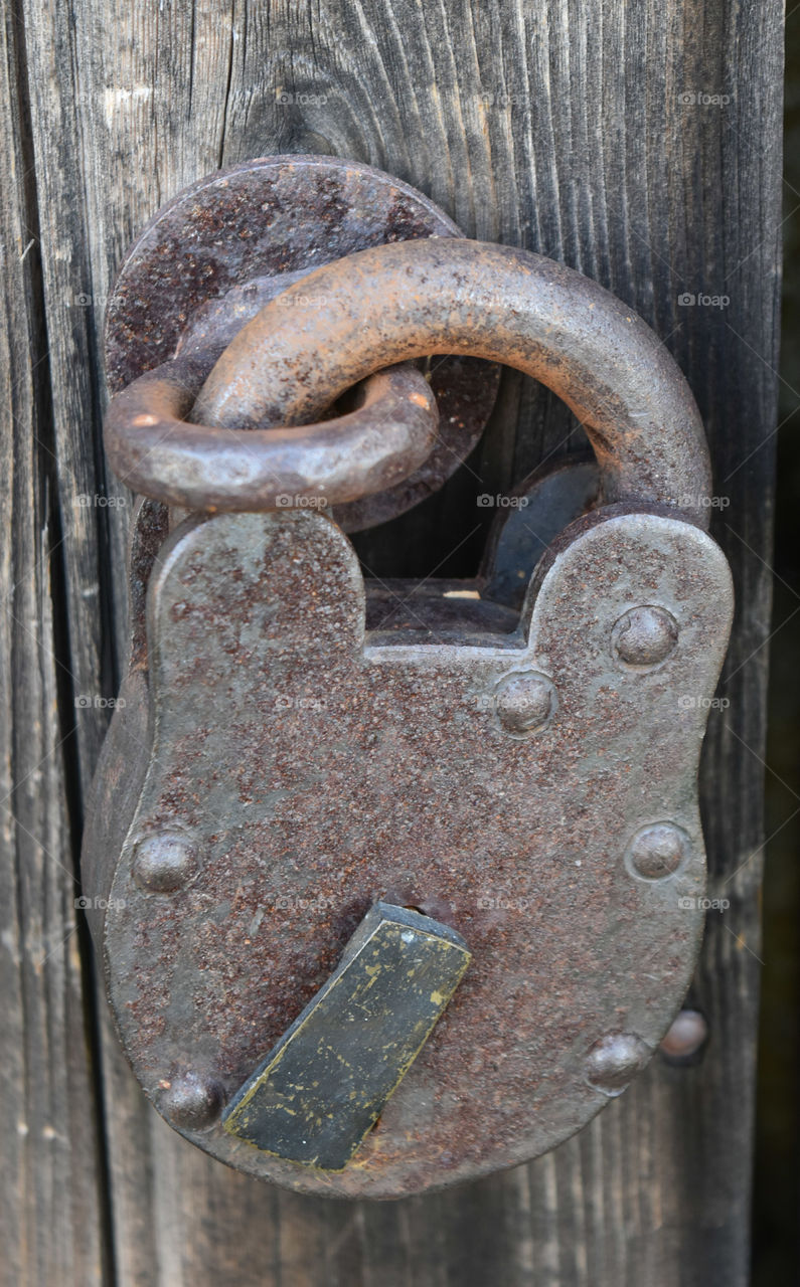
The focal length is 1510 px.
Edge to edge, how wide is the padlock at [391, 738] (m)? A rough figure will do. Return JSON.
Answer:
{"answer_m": 0.08}
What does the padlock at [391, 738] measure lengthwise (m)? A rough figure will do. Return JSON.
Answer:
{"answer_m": 0.14}
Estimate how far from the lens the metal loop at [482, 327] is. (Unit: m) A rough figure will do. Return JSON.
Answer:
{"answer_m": 0.19}
